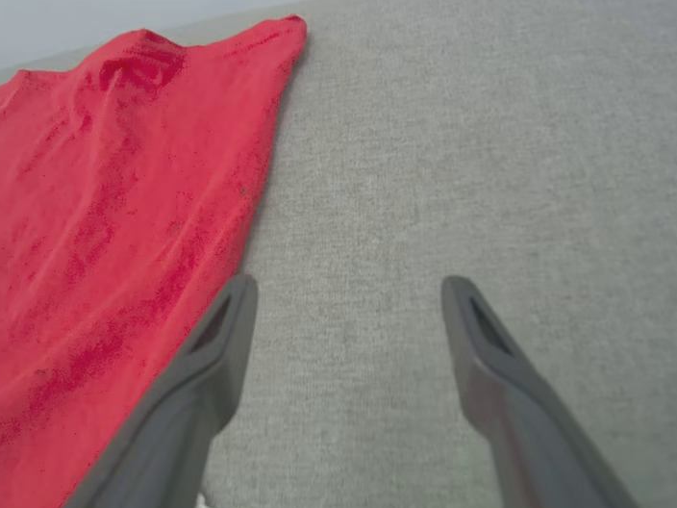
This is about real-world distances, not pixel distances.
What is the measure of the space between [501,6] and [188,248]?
0.238 meters

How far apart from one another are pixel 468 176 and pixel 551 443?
16.2cm

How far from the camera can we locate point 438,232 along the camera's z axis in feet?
0.658

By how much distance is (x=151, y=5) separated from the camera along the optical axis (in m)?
0.533

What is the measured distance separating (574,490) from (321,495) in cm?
11.6

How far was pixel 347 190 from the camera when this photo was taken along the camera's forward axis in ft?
0.733

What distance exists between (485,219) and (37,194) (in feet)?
0.828

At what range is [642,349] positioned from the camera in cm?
16.1

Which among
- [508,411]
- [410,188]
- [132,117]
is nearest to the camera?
[508,411]

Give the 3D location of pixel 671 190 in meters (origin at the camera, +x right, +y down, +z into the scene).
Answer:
(0.137, -0.026, 0.190)

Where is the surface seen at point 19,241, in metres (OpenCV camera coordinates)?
(-0.175, -0.007, 0.256)

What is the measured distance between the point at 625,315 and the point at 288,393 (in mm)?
128

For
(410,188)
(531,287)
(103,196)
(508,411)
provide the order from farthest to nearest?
(103,196) > (410,188) > (531,287) > (508,411)

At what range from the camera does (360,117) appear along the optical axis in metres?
0.251

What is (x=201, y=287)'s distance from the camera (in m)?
0.205

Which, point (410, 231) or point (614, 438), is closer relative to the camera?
point (614, 438)

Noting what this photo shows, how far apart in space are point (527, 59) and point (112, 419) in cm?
26.5

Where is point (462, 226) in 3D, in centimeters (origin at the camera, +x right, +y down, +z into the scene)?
(5.2, -1.2, 20.0)

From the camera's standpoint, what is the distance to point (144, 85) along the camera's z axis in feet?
1.007

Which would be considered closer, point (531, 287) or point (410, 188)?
point (531, 287)

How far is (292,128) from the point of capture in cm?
25.8

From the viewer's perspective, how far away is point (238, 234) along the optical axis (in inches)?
8.62

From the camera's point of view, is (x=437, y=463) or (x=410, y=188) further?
(x=410, y=188)
